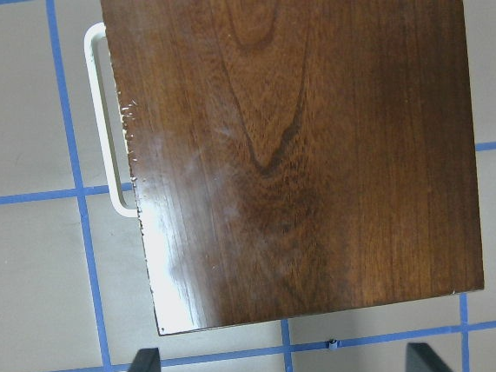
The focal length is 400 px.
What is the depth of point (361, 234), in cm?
30.8
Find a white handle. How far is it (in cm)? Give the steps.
Pixel: (96, 32)
Edge pixels: (92, 26), (125, 216)
Apparent size = √((125 − 92)² + (216 − 26)²) = 193 px
True size ≈ 16.2 cm
Distance = focal length × true size ÷ apparent size = 400 × 16.2 ÷ 193 = 33.6 cm
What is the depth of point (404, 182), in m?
0.30
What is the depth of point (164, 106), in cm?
29.3
